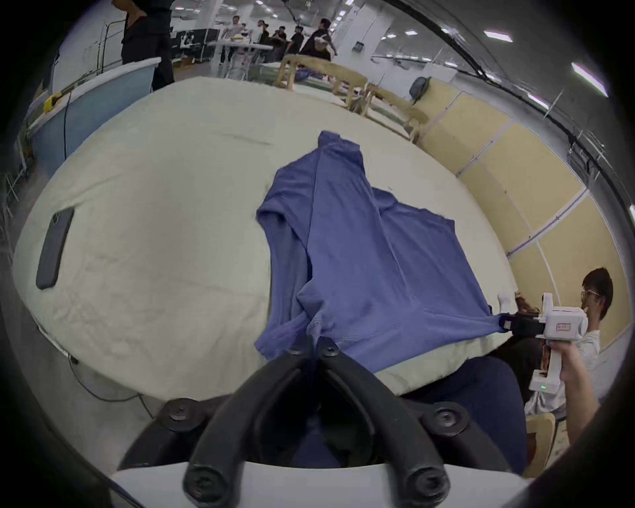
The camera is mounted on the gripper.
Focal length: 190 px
Let me know the depth of the point at (247, 356).
A: 10.7 cm B: 17.1 cm

B: 17.1 cm

How far away does the point at (354, 185) sit from the point where this was shot?
A: 18.0 cm B: 36.4 cm

B: 36.4 cm

From where this photo was taken, how far away is the shirt @ (359, 261)?
A: 26.4 cm B: 38.7 cm

A: 26.4 cm

i need the depth for the point at (320, 225)
A: 27.3 cm B: 45.7 cm

A: 27.3 cm

